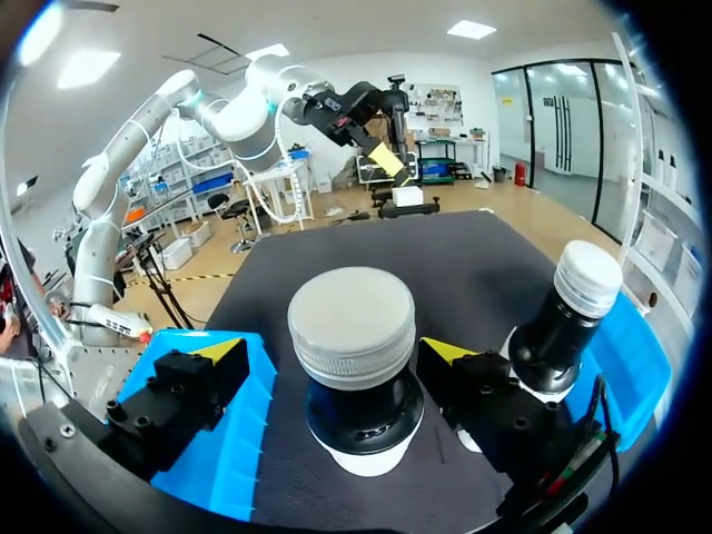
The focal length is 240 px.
[INFO] range offset the spot at pixel column 454, row 102 behind the spot at pixel column 348, row 241: 9ft
[INFO] camera range to the spot at pixel column 292, row 205: 11ft
[INFO] depth of the spot at pixel column 446, row 80: 10ft
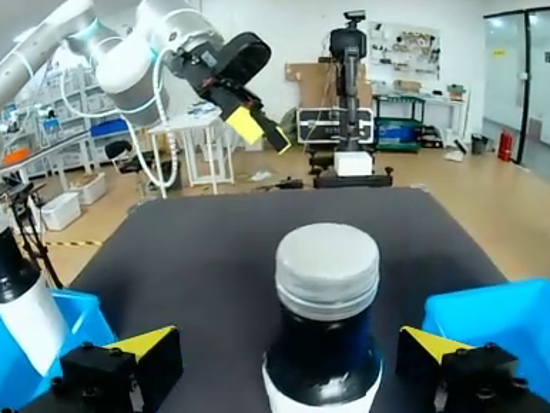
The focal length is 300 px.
[INFO] camera range to the spot at pixel column 442, row 141: 13ft
[INFO] depth of the spot at pixel column 356, row 30: 7ft
